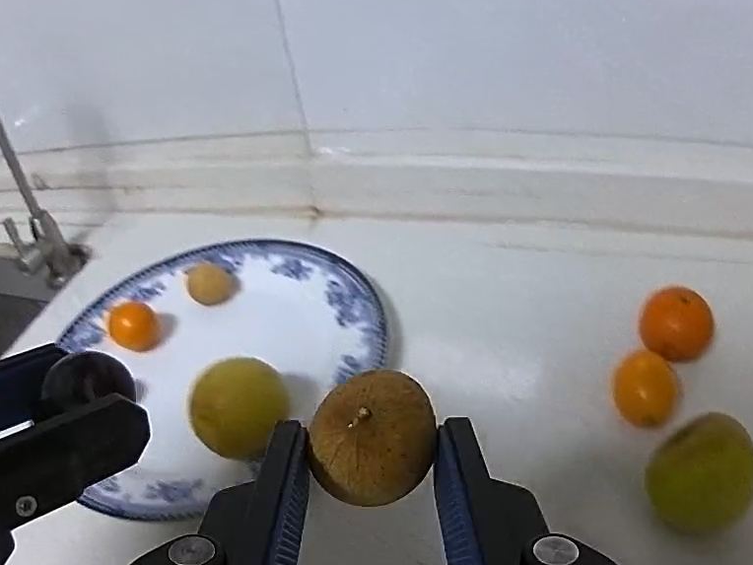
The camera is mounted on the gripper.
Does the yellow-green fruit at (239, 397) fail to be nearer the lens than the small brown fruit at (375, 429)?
Yes.
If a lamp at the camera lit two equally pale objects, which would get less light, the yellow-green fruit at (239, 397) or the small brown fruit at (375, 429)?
The yellow-green fruit.
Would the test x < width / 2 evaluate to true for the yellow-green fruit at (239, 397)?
Yes.
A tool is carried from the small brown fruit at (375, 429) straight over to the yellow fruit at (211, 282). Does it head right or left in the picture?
Left.
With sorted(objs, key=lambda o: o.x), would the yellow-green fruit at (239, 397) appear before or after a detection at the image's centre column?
Before.
